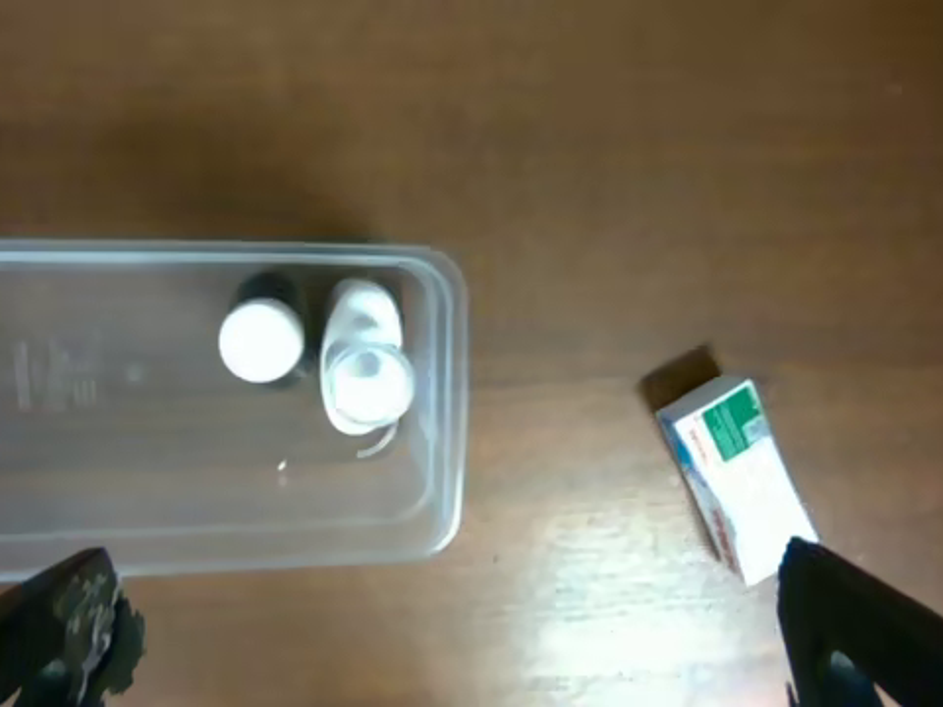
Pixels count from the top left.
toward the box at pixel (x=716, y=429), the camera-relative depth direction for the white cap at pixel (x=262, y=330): farther
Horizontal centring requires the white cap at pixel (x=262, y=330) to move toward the right.
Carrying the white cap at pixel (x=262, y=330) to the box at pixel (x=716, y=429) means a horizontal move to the right in the frame.
